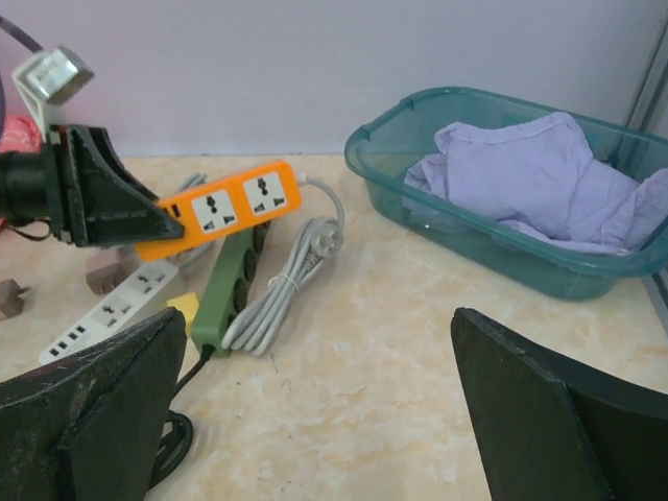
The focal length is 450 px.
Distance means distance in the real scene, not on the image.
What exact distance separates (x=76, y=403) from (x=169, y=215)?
0.336 meters

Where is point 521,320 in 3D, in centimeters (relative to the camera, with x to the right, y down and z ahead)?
(18.8, 7.1, 45.0)

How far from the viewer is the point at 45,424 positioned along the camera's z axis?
0.073m

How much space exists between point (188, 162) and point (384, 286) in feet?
1.366

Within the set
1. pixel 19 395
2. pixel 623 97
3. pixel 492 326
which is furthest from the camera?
pixel 623 97

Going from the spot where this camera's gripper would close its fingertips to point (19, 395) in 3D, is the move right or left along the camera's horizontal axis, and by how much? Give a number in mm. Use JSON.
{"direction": "left", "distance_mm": 50}

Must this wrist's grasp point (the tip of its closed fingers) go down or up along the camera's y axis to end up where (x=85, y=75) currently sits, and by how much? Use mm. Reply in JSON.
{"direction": "up", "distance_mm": 166}

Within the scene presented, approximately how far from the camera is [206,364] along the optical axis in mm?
449

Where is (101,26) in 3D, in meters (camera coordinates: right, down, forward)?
(-0.337, -0.324, 0.649)

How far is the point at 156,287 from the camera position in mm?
490

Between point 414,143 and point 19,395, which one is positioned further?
point 414,143

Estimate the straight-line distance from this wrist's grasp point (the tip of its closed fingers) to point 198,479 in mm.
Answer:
298

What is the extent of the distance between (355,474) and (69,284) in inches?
16.36

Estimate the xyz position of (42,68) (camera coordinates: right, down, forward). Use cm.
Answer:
(-22.4, -14.0, 34.3)

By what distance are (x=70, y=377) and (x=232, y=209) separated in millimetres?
335

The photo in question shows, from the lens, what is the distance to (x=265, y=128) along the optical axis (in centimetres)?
72.7

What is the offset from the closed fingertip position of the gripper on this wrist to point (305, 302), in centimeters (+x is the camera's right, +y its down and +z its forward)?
(-2.7, 3.5, 34.6)

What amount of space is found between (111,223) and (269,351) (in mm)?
190

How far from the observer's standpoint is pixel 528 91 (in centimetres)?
63.0

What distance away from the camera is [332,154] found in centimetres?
70.3

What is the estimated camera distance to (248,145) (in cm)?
75.0

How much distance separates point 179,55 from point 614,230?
0.614 metres

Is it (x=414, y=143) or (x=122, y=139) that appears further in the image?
(x=122, y=139)

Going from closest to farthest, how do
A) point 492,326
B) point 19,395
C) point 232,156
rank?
point 19,395
point 492,326
point 232,156

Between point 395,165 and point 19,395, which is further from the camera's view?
point 395,165

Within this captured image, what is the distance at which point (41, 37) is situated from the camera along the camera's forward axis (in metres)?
0.671

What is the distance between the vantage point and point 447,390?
0.406 meters
